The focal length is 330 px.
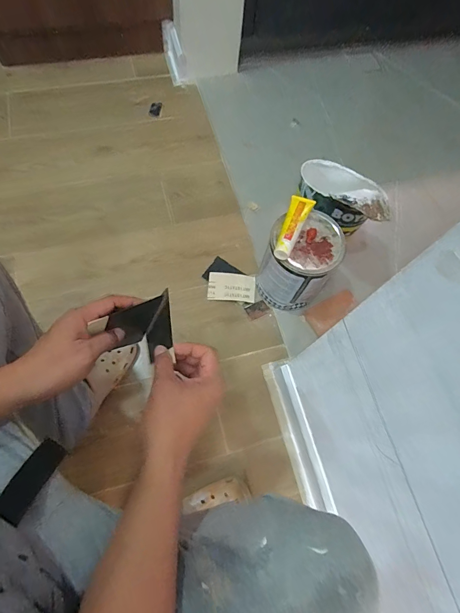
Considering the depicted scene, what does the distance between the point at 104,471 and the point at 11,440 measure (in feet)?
1.245

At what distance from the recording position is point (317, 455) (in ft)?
2.183

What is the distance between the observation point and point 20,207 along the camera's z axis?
0.935 metres

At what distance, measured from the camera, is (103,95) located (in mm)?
1151

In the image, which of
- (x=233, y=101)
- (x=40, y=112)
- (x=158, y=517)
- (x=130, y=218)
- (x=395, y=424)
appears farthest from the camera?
(x=233, y=101)

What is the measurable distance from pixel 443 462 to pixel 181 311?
62.1cm

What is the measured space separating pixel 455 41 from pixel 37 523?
5.771 ft

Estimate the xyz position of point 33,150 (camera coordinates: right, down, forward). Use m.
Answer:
(-0.600, -0.476, 1.016)

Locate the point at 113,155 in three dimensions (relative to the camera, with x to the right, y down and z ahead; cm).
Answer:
(-36.1, -46.9, 103.1)

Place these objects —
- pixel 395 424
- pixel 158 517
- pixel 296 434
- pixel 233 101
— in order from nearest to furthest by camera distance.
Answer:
pixel 158 517
pixel 395 424
pixel 296 434
pixel 233 101

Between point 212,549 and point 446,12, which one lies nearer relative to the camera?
point 212,549

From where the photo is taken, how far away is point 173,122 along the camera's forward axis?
3.541ft

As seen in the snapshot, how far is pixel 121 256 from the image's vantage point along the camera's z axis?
891 millimetres

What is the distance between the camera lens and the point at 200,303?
0.848 m

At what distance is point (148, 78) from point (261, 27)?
422 mm

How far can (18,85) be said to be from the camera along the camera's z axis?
3.667 feet

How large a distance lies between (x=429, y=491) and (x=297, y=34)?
142.3 centimetres

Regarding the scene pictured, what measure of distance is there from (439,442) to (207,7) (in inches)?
53.17

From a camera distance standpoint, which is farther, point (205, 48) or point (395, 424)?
point (205, 48)

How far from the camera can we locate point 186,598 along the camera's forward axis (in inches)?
12.03

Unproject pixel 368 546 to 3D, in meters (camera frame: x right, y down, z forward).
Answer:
(0.209, 0.362, 0.502)

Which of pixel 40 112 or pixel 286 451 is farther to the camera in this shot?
pixel 40 112

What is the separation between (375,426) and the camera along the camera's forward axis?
429mm
